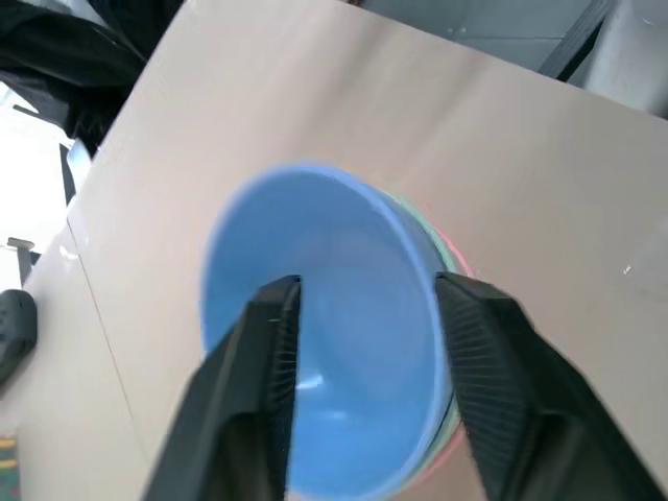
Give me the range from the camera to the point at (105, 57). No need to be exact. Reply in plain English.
Measured from the camera, the point at (105, 57) is 86 centimeters away.
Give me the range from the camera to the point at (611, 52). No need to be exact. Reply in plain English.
Measured from the camera, the point at (611, 52) is 37 centimeters away.
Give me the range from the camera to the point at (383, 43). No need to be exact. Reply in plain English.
Measured from the camera, the point at (383, 43) is 29 centimeters away.
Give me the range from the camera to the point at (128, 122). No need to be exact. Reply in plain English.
Measured from the camera, the point at (128, 122) is 53 centimeters away.
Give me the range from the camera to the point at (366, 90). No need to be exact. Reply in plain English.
Measured from the camera, the point at (366, 90) is 29 centimeters away.
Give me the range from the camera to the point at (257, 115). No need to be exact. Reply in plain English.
Measured from the camera, the point at (257, 115) is 35 centimeters away.
